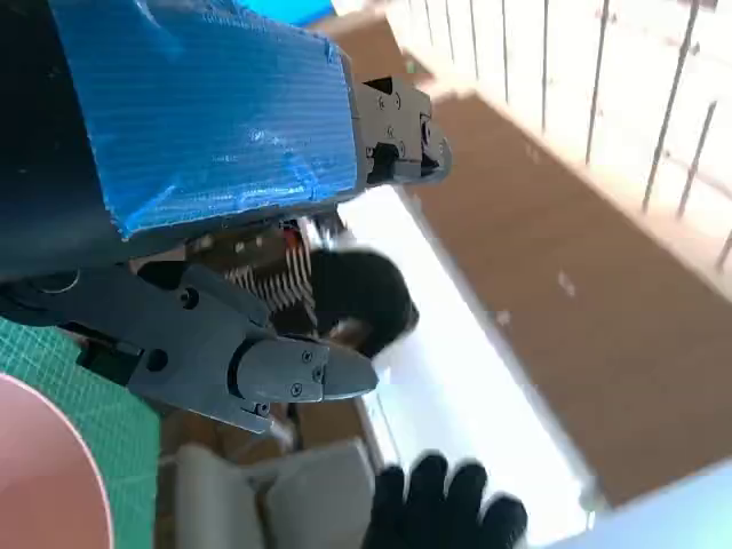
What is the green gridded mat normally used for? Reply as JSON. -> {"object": "green gridded mat", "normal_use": "protecting a work surface while cutting"}
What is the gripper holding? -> The gripper isn't holding anything; its jaws are open and empty.
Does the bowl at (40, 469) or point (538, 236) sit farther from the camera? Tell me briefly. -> Of the pair the bowl at (40, 469) and point (538, 236), the one farther out is point (538, 236).
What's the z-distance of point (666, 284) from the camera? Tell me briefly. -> Seen from the camera, point (666, 284) lies at a depth of 2.08 meters.
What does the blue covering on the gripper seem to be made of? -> It seems to be made of blue adhesive tape with a woven, cloth-like texture.
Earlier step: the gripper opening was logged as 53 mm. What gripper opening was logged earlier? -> It was 53 mm.
